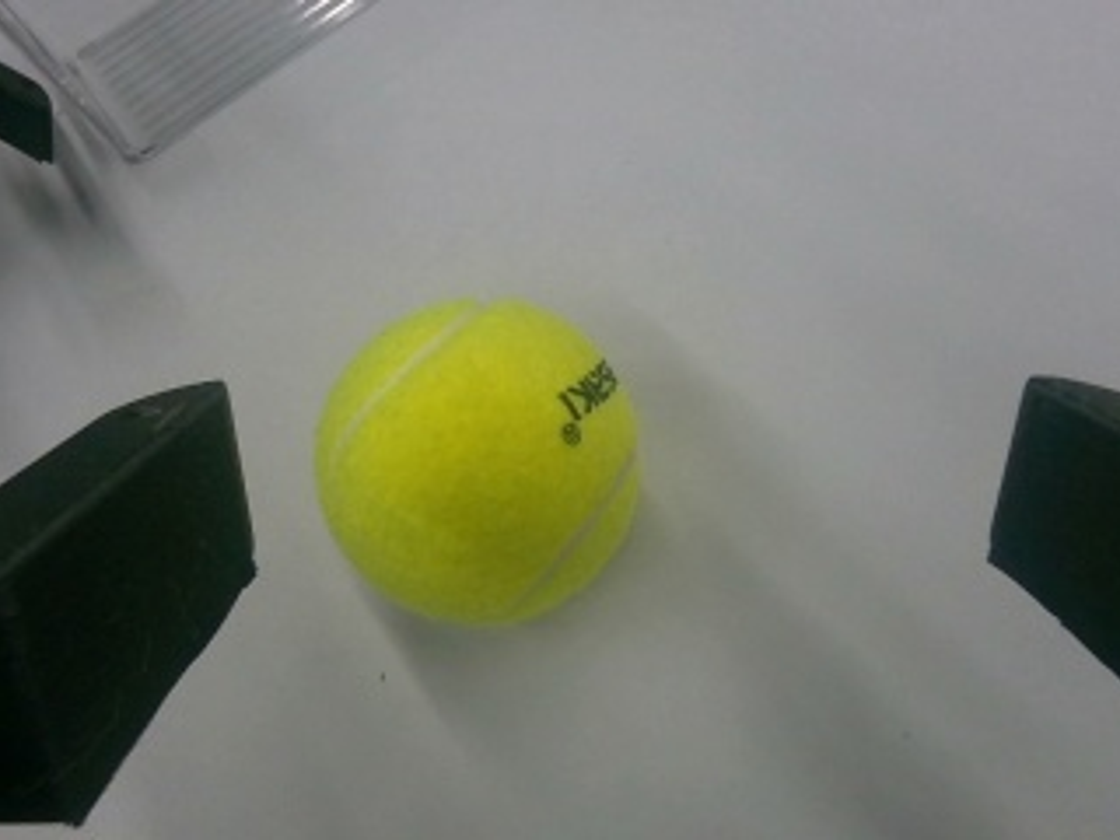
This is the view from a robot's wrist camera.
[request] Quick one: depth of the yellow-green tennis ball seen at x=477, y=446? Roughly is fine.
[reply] It's 13 cm away.
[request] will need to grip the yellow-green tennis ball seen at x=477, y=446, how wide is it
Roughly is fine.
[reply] About 6 cm.
